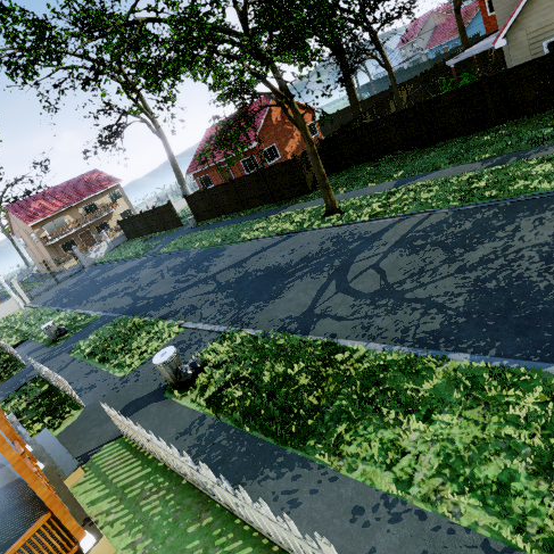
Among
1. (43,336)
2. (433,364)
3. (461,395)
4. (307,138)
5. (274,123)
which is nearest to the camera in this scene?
(461,395)

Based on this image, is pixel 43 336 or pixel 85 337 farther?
pixel 43 336

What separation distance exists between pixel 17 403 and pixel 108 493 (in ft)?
27.3

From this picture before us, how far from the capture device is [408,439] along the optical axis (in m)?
5.92

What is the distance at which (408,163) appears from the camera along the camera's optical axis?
1833 cm

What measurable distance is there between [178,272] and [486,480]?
56.8 ft

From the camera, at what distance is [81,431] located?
9.75 m

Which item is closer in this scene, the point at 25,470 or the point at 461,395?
the point at 25,470

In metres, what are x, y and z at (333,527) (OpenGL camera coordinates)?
(0.73, -3.30, -5.23)

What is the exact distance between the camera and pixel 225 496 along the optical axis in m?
5.70

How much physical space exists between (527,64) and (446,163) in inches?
200

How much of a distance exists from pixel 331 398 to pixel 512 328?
3534mm

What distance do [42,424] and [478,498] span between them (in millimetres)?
11281

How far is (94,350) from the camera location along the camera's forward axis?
14.7 metres

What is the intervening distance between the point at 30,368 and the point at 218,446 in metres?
13.4

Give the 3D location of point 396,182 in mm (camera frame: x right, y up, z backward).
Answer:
(5496, 4447, -17005)

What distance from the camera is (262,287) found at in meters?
13.4

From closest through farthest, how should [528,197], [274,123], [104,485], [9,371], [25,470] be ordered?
[25,470] → [104,485] → [528,197] → [9,371] → [274,123]

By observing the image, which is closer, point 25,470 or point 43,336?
point 25,470

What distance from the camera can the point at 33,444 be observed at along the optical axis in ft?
30.5

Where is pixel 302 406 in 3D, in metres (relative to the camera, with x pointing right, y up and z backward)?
(0.46, -2.49, -7.39)

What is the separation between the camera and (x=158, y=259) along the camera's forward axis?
82.3ft

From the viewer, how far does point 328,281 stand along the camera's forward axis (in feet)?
38.1
